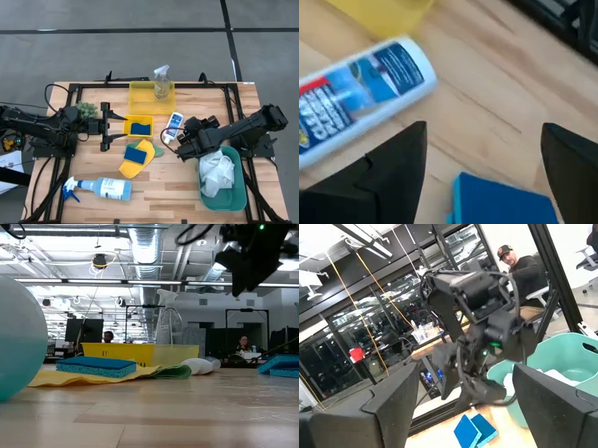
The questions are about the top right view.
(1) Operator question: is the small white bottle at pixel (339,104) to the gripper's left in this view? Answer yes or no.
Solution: yes
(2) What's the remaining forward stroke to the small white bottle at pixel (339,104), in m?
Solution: It's 0.118 m.
